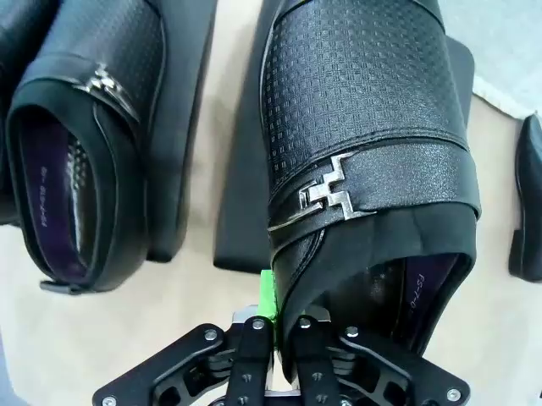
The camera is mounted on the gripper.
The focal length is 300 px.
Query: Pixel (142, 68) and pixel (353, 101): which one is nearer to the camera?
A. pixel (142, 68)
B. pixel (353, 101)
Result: B. pixel (353, 101)
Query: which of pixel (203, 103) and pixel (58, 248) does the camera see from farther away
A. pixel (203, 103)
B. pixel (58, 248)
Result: A. pixel (203, 103)
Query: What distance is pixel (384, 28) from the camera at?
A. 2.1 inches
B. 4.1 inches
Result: B. 4.1 inches
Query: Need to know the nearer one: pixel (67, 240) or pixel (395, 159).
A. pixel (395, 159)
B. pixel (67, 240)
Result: A. pixel (395, 159)
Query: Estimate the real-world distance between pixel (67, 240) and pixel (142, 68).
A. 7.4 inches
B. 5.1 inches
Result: B. 5.1 inches
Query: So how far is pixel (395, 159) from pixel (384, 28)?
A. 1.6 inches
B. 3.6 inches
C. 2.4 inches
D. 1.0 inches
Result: C. 2.4 inches
